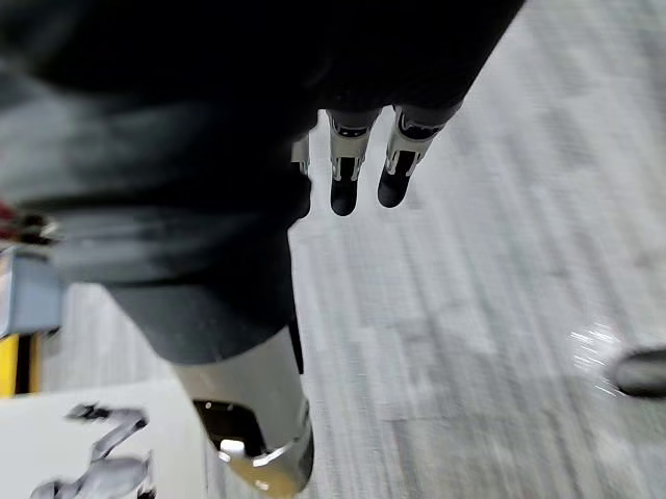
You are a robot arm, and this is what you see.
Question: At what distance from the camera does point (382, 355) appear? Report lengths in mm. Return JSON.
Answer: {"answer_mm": 658}

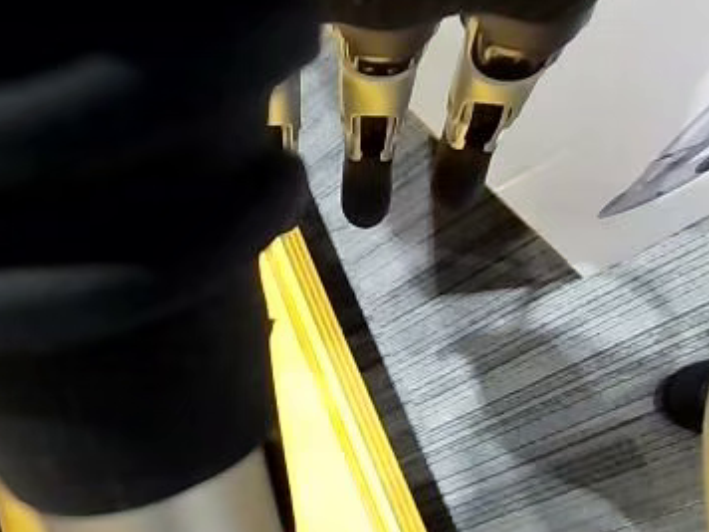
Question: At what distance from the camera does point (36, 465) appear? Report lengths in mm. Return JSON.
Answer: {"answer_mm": 60}

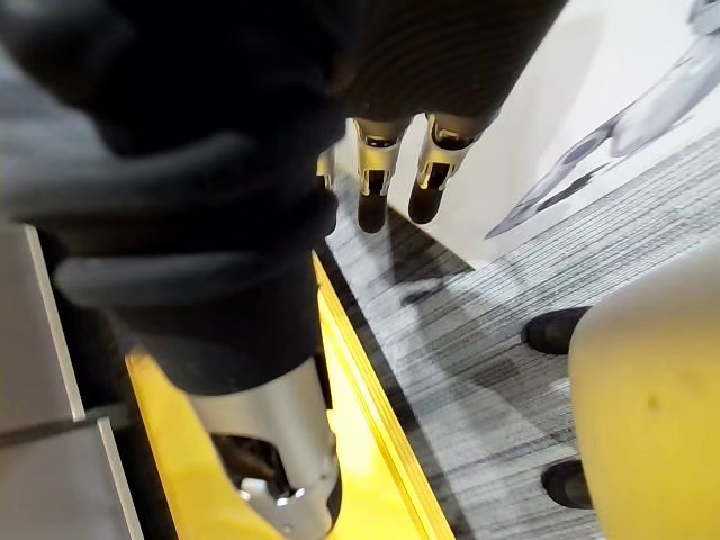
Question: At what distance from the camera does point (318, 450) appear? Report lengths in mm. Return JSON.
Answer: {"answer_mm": 81}

